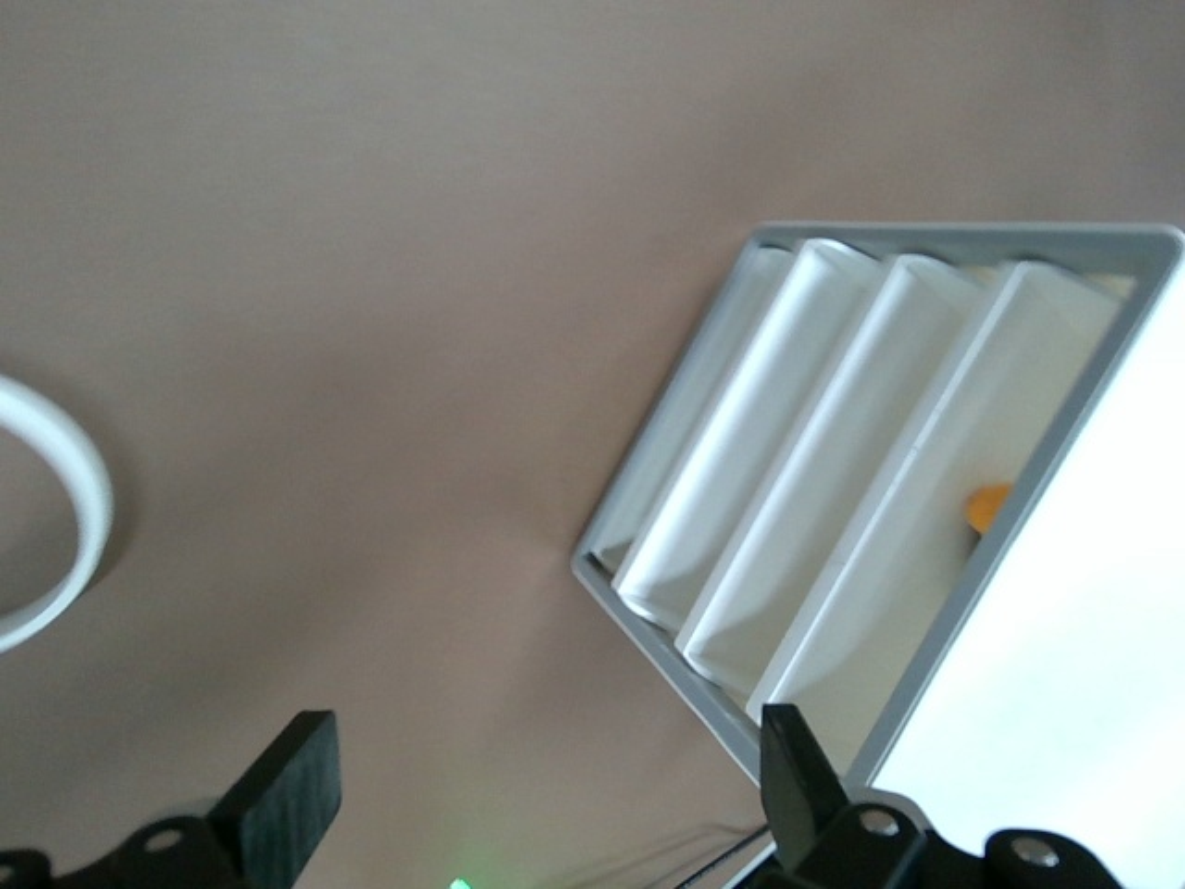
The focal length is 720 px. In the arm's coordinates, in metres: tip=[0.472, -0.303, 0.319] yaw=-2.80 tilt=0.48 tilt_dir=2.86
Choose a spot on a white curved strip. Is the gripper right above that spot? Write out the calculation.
White curved strip: pixel (30, 415)
Going straight down, the gripper lands at: (377, 385)
Error right in the image ≈ -0.174 m
Error up in the image ≈ 0.011 m, after correcting for the viewing angle (in raw pixels, the point is below the landing spot)
Image right, in the arm's axes = (cos(yaw), sin(yaw)) = (cos(-2.80), sin(-2.80)) = (-0.942, -0.335)
Image up, in the arm's axes = (-sin(yaw), cos(yaw)) = (0.335, -0.942)
Move = error right × image right + error up × image up = -0.174 × (-0.942, -0.335) + 0.011 × (0.335, -0.942) = (0.168, 0.048) m
New position = tip + move = (0.472, -0.303) + (0.168, 0.048) = (0.640, -0.255) m
Distance to move = √(0.168² + 0.048²) = 0.175 m
Lined up (within 0.02 m)? 0.175 ≥ 0.02, so no
